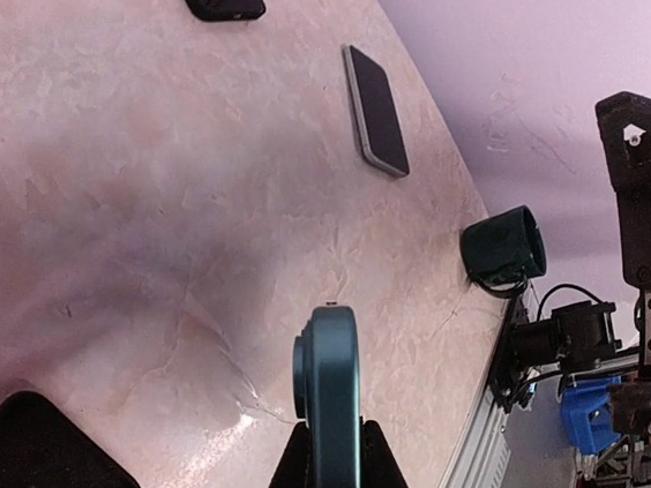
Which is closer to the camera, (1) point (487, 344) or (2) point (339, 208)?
(2) point (339, 208)

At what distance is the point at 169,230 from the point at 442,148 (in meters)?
0.42

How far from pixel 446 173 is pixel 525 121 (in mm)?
197

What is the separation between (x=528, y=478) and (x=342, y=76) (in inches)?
23.43

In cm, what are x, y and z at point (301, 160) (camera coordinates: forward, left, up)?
(30.2, 1.8, 6.2)

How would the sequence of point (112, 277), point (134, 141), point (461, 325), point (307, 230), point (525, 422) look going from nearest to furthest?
point (112, 277), point (134, 141), point (307, 230), point (461, 325), point (525, 422)

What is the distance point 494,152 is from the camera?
620 millimetres

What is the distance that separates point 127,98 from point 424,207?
0.32 meters

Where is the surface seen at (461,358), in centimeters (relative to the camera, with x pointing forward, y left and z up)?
(40.8, -14.4, -12.2)

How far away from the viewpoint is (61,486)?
125 millimetres

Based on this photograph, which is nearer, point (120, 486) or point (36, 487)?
point (36, 487)

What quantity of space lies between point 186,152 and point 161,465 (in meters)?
0.17

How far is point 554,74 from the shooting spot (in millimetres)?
513

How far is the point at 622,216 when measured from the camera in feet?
0.53

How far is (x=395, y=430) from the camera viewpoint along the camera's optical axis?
29.7 cm

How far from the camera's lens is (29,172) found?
15.4 centimetres

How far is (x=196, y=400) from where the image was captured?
0.19 meters

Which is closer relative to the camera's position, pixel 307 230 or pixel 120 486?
pixel 120 486

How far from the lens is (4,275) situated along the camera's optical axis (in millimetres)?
137

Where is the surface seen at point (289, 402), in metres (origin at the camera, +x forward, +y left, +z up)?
(0.233, 0.022, -0.095)

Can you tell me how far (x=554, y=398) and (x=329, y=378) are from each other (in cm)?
77.9

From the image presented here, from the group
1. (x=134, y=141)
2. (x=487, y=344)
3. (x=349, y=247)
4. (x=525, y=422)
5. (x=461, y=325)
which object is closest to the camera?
(x=134, y=141)

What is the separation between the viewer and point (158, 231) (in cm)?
20.2
